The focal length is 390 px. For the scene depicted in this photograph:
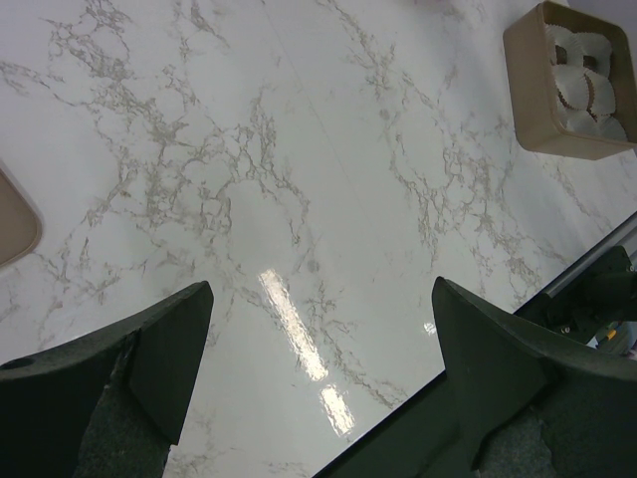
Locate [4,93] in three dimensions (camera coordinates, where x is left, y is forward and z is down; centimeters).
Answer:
(24.8, 30.0, -11.4)

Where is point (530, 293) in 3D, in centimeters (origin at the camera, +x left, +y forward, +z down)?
(-26.0, 49.0, 6.7)

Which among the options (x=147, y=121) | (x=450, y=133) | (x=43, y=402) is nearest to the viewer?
(x=43, y=402)

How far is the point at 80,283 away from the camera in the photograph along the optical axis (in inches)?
11.85

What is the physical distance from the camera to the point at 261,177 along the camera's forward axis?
1.220ft

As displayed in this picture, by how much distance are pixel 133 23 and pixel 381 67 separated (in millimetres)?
258

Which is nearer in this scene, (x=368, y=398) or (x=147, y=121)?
(x=147, y=121)

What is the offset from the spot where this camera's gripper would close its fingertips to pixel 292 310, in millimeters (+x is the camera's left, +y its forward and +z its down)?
(28, 215, 46)

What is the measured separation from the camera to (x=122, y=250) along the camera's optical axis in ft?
1.037

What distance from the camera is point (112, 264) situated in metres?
0.312

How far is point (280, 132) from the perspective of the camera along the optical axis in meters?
0.386

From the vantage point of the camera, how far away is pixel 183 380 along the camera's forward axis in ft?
0.393

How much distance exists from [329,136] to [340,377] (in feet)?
0.796

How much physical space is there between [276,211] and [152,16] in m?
0.211

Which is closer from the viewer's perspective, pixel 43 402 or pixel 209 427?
pixel 43 402

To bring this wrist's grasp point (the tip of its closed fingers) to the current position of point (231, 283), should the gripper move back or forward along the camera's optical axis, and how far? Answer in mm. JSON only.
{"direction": "forward", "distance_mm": 197}

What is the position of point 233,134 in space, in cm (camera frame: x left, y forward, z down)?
(8.6, 36.7, -10.0)

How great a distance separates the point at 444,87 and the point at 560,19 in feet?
0.719

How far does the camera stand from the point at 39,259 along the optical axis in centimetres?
29.3

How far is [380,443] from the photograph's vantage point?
37.5cm

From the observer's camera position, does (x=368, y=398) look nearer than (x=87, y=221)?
No

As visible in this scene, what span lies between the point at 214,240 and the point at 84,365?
0.280 metres

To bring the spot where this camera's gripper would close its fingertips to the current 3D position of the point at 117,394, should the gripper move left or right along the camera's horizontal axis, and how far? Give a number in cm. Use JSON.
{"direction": "left", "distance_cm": 4.2}

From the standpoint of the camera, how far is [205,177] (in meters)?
0.351

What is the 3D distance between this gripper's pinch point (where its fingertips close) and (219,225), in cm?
22.3

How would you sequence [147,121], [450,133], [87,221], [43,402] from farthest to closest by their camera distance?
[450,133] > [147,121] > [87,221] > [43,402]

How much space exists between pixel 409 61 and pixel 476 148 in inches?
5.34
